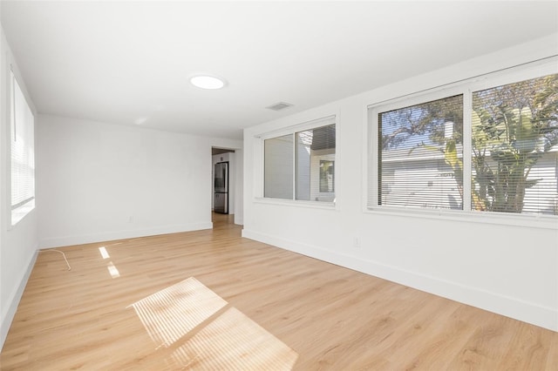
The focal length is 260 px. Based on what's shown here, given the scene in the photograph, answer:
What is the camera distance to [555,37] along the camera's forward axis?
2.06m

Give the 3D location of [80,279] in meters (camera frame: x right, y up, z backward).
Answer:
(-2.34, -1.11, -3.04)

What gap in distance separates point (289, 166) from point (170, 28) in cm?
305

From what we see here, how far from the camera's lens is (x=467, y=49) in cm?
229

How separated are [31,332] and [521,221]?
4023 mm

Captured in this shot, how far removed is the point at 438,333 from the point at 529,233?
3.80 feet

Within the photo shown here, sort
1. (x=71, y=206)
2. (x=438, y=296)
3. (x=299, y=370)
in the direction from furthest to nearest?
(x=71, y=206) → (x=438, y=296) → (x=299, y=370)

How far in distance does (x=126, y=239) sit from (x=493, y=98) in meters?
6.04

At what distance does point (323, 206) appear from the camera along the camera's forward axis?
3859 millimetres

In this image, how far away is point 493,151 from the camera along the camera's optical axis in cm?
243

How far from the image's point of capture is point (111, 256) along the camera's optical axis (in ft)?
13.1

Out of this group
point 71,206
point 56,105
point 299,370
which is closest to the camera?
point 299,370

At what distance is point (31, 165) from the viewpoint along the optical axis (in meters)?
3.81

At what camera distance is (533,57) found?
85.1 inches

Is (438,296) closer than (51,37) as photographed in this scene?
No

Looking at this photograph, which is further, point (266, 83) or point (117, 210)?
point (117, 210)

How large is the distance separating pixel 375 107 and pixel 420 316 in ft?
7.88

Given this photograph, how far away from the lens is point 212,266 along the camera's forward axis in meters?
3.55

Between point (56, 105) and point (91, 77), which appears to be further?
point (56, 105)

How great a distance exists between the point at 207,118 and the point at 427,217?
3819mm

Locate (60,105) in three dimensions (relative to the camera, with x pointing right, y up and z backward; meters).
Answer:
(-3.37, 1.23, -3.98)

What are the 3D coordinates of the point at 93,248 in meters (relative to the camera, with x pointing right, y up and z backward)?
(-3.21, -1.09, -4.46)

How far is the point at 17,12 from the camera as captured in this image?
182cm
